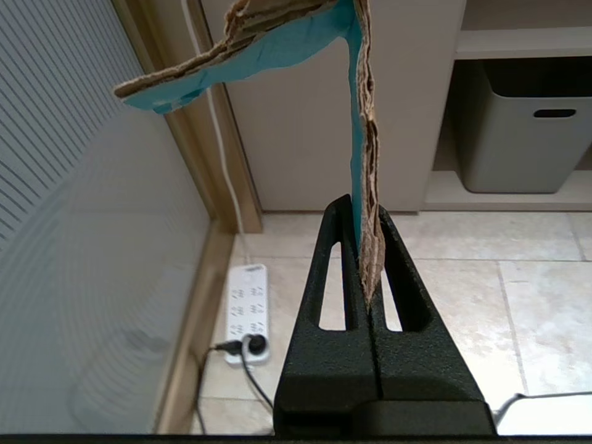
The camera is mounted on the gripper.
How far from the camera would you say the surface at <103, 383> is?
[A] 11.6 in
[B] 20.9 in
[B]
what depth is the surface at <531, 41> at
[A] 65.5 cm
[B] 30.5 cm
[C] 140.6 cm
[A]
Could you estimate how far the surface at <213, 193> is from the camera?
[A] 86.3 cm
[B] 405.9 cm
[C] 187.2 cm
[A]
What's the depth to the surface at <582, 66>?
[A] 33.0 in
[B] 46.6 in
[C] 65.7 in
[A]
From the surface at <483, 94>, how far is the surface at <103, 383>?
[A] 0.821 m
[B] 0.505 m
[A]
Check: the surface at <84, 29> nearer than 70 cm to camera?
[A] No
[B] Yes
[B]
